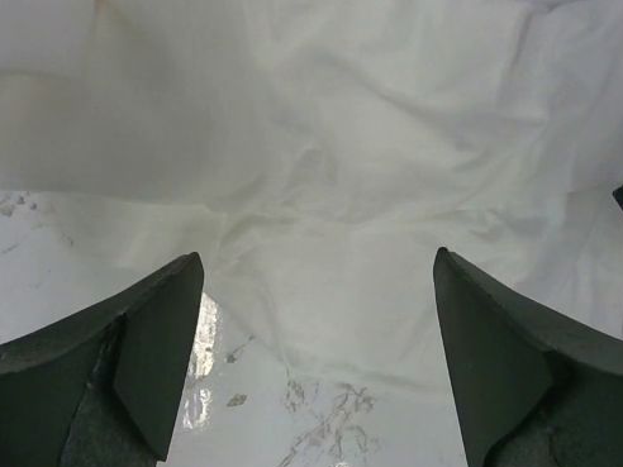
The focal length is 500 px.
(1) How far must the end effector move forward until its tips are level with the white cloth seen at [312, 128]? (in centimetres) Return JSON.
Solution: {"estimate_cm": 11.7}
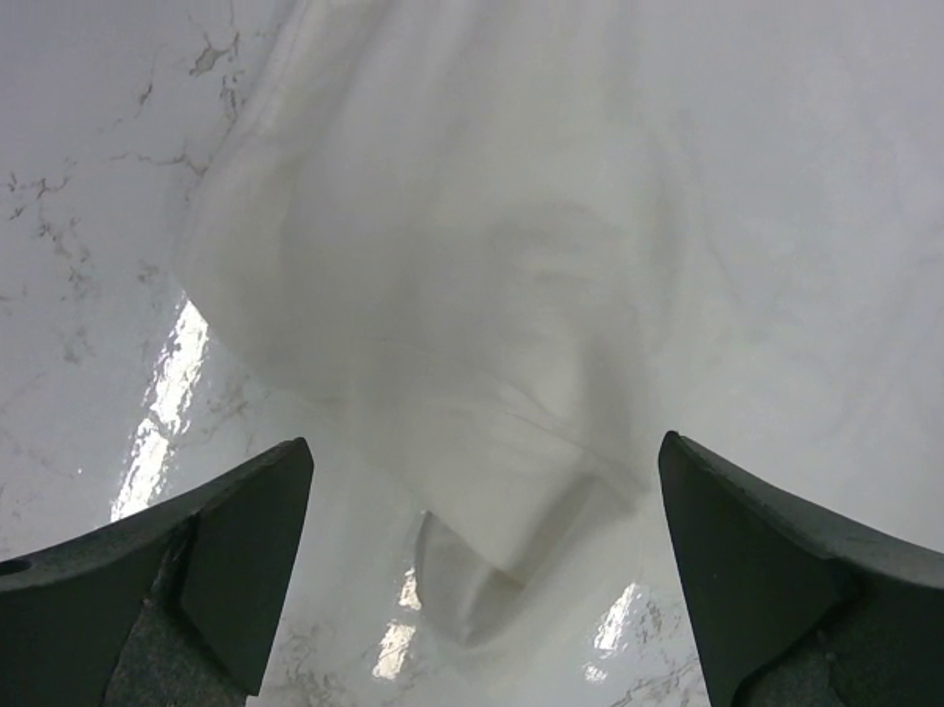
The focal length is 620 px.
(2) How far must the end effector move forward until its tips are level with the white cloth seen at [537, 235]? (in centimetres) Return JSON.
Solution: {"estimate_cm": 10.6}
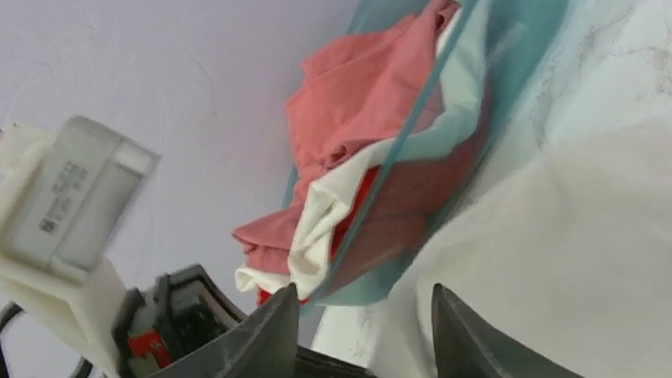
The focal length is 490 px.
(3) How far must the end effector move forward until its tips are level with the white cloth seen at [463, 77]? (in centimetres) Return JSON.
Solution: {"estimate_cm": 21.9}
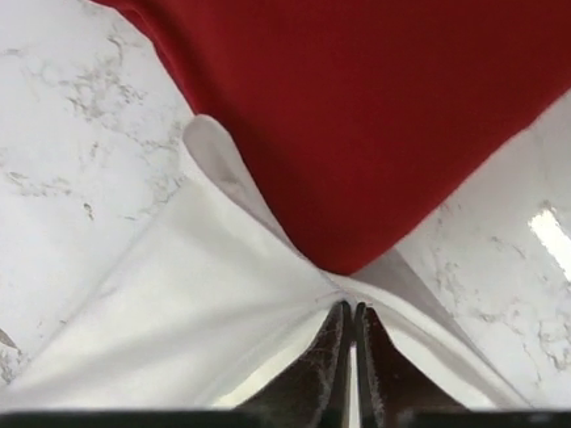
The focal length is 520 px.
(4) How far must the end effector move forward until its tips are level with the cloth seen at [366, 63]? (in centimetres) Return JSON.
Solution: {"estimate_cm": 8.5}
